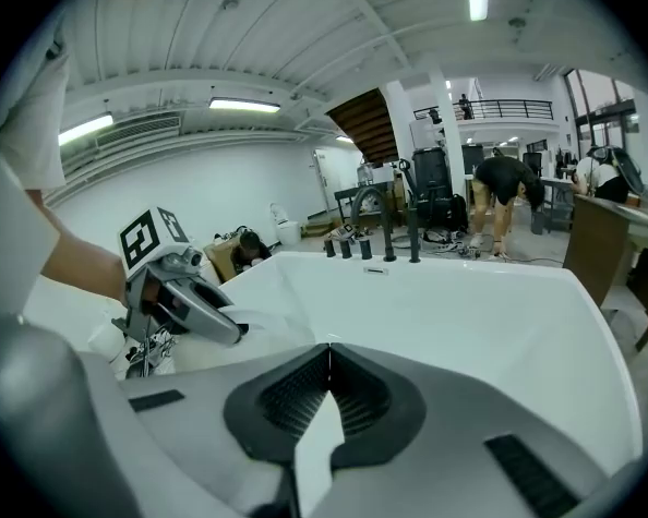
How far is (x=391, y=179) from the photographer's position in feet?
8.11

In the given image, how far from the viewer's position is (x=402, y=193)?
108.28 inches

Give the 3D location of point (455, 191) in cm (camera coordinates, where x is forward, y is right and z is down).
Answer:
(200.7, 199.6, -105.2)

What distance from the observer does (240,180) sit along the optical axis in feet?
10.06

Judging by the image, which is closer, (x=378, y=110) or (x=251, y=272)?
(x=251, y=272)

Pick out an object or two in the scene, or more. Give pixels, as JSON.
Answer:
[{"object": "tub", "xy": [507, 324]}]

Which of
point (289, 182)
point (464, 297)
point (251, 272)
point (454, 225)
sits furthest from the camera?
point (289, 182)

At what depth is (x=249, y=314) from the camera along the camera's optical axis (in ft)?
0.63

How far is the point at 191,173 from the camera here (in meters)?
2.35

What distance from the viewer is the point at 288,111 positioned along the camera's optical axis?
9.032 ft

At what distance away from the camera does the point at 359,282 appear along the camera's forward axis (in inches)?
26.82

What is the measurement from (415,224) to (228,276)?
2602 mm

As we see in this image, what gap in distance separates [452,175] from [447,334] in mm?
2606

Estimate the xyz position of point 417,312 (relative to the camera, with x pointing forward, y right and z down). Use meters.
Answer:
(0.538, 0.341, 0.196)

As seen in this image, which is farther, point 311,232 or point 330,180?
point 330,180

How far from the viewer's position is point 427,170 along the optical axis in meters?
2.41

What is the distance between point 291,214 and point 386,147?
310.1 cm

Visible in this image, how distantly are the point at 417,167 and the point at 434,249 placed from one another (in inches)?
71.47
